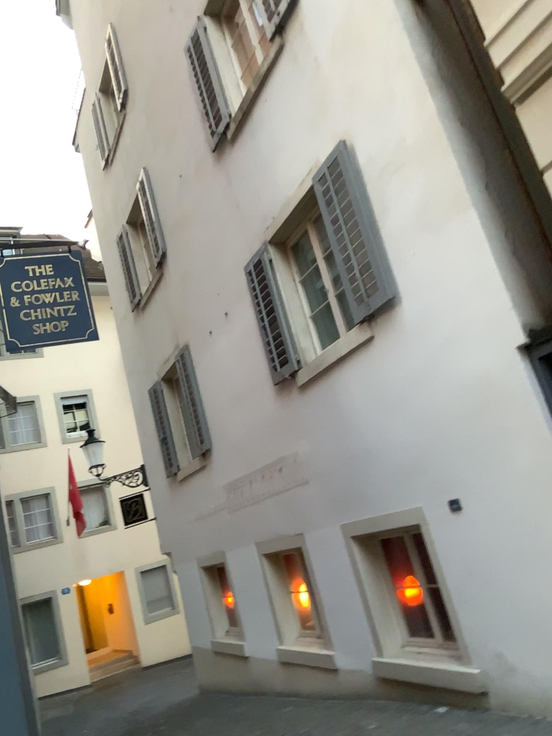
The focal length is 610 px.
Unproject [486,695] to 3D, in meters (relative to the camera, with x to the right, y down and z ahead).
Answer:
(1.46, 2.32, 4.22)

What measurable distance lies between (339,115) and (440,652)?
432 cm

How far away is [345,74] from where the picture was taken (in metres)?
4.81

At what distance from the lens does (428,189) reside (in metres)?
4.20

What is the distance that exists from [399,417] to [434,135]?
204 centimetres

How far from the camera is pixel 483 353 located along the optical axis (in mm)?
3936

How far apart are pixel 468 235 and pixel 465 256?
0.13 m

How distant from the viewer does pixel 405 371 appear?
4.59 metres

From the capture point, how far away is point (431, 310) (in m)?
4.30

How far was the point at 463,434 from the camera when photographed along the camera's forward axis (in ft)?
13.6

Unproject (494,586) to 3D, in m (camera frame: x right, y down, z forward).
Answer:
(1.46, 1.50, 4.05)

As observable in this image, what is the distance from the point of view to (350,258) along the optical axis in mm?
4953

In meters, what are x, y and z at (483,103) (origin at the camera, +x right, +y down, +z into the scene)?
(1.48, -1.82, 4.33)

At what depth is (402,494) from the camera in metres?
4.78

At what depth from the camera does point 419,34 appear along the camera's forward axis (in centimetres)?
433

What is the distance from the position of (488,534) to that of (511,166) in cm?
247
